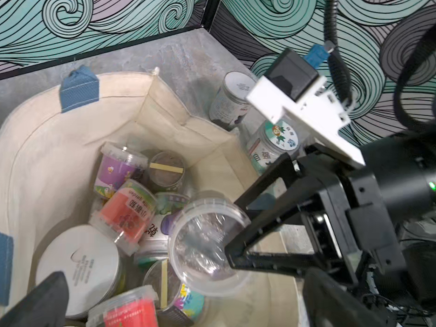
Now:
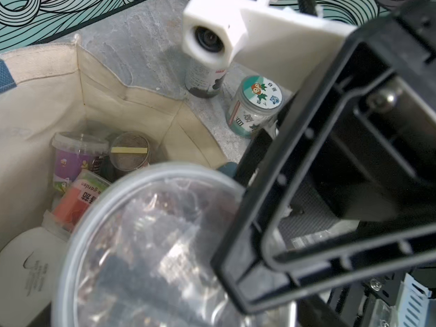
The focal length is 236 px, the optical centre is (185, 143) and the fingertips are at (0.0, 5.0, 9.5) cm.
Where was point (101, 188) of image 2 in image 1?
[146, 199]
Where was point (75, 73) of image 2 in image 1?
[144, 97]
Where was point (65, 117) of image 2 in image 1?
[117, 130]
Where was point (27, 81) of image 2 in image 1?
[106, 98]
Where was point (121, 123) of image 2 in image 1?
[163, 143]
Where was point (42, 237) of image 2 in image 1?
[91, 234]
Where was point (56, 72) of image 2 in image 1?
[131, 93]
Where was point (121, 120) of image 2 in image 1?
[166, 140]
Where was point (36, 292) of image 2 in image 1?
[83, 283]
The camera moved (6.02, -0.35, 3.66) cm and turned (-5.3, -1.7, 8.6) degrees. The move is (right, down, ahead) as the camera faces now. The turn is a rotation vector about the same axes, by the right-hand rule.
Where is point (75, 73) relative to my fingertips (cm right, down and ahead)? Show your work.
In image 1: (144, 97)
Lens distortion: small
With the camera's turn undone = (144, 97) rotated by (5.3, 1.7, -8.6) degrees = (142, 81)
Disparity in x = 142 - 75 = 67 px
Pixels from centre = 142 - 185 = -43 px
Depth = (focal length * move right - pixels from centre * move ahead) / disparity = (236 * 6.02 - (-43) * 3.66) / 67 = (1420.72 - (-157.38)) / 67 = 1578.1 / 67 = 23.6 cm
Right of the camera ≈ -11.0 cm
Down from the camera ≈ -6.6 cm
Offset = (right, down, depth) - fingertips = (-11.0, -6.6, 23.6) - (0.0, 5.0, 9.5) = (-11.0, -11.6, 14.1) cm
Between the fingers? no
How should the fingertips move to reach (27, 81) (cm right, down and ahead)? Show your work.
In image 1: (106, 98)
Lens distortion: small
With the camera's turn undone = (106, 98) rotated by (5.3, 1.7, -8.6) degrees = (105, 88)
Disparity in x = 105 - 27 = 78 px
Pixels from centre = 105 - 185 = -80 px
Depth = (focal length * move right - pixels from centre * move ahead) / disparity = (236 * 6.02 - (-80) * 3.66) / 78 = (1420.72 - (-292.8)) / 78 = 1713.52 / 78 = 22.0 cm
Right of the camera ≈ -14.8 cm
Down from the camera ≈ -5.4 cm
Offset = (right, down, depth) - fingertips = (-14.8, -5.4, 22.0) - (0.0, 5.0, 9.5) = (-14.8, -10.4, 12.5) cm
Between the fingers? no
